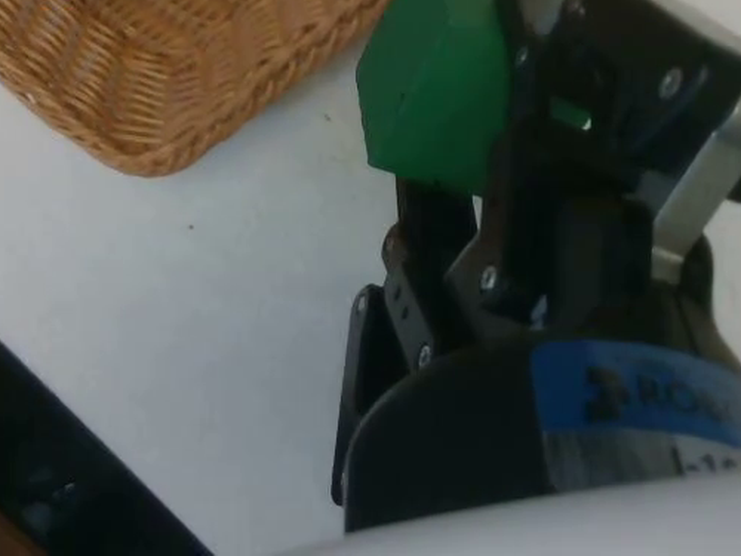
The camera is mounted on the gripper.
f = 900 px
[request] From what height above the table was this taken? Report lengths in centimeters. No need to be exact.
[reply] about 40 cm
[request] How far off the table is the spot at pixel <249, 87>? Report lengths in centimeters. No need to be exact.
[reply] about 6 cm
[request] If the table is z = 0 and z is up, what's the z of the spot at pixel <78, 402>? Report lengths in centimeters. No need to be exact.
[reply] about 0 cm
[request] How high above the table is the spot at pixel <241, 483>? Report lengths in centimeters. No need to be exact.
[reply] about 0 cm
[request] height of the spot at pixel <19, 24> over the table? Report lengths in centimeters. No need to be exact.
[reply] about 4 cm
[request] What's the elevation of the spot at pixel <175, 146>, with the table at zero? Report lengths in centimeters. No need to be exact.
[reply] about 6 cm
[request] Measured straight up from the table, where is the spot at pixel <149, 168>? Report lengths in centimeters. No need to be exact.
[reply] about 6 cm
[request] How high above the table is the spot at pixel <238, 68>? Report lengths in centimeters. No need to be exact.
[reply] about 4 cm
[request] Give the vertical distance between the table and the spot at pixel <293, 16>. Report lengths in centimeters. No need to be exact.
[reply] about 4 cm
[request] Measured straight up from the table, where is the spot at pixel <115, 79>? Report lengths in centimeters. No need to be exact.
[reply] about 3 cm
